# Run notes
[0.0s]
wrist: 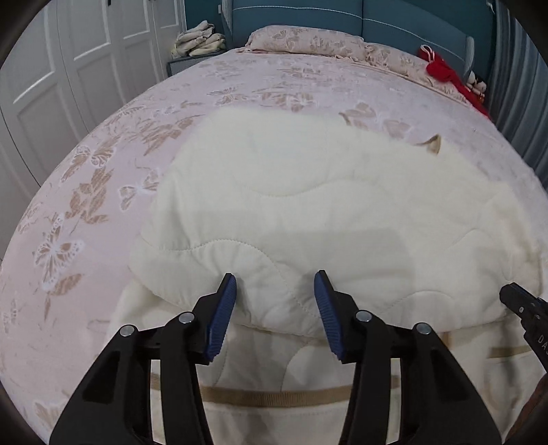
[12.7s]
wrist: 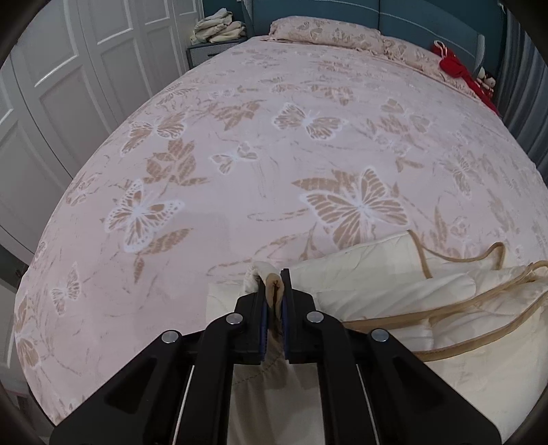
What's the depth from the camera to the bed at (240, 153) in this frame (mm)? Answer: Depth: 286 mm.
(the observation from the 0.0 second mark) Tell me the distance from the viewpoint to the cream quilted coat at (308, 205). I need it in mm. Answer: Roughly 132 mm from the viewpoint.
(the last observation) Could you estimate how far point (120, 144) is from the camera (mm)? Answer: Roughly 316 mm.
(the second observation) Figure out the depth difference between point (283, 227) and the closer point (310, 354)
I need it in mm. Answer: The gap is 161 mm.
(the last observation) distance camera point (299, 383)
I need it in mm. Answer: Approximately 126 mm.
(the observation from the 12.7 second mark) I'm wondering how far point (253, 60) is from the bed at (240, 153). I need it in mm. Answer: Approximately 571 mm.
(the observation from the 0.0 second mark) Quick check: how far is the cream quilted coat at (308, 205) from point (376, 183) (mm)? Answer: Roughly 55 mm.
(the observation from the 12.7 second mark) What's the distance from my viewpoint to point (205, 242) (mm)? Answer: It's roughly 212 mm from the lens.
